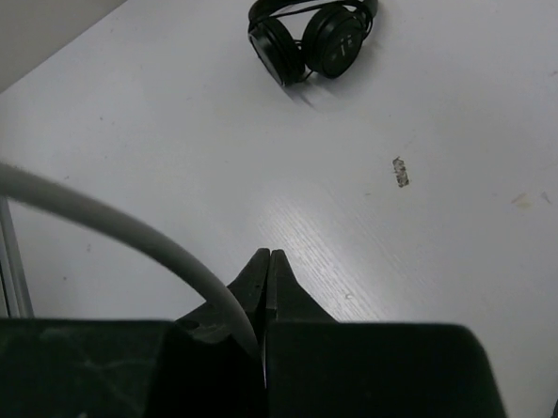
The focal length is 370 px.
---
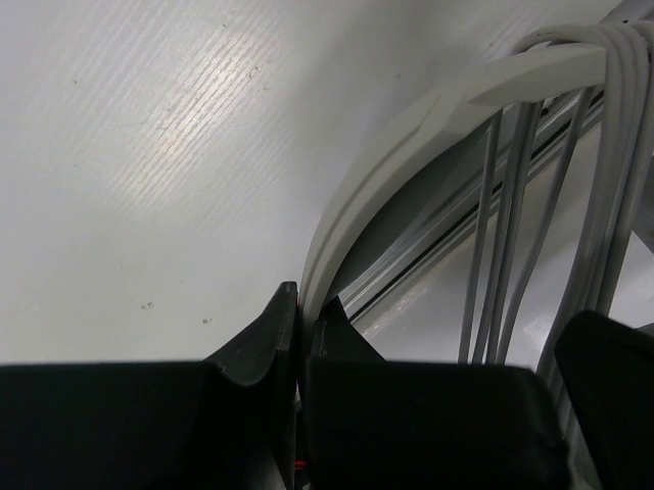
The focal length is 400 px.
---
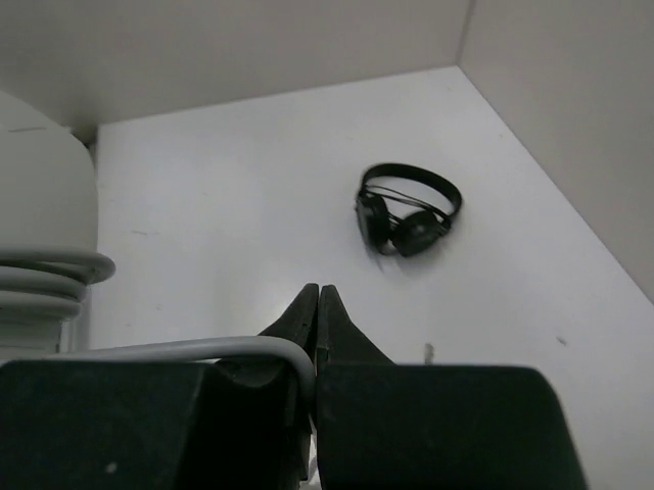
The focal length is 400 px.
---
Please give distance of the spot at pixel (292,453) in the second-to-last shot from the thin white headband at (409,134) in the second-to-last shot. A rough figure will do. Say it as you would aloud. nine centimetres
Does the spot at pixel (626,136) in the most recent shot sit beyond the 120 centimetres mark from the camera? no
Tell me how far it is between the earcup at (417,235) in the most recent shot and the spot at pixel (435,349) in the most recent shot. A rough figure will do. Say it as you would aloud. fourteen centimetres
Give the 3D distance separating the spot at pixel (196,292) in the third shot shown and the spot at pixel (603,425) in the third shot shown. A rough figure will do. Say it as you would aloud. fifty centimetres
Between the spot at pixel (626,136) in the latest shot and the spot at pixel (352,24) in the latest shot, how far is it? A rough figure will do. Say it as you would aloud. forty-six centimetres
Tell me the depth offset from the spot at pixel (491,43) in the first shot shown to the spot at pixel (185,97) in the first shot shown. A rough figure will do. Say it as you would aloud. ten centimetres
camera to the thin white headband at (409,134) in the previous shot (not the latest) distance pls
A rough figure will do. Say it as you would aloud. ten centimetres
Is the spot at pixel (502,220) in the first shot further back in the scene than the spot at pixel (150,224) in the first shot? no
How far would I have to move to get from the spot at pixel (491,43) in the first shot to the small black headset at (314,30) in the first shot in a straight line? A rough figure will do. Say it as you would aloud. eighteen centimetres
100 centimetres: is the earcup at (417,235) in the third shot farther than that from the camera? no
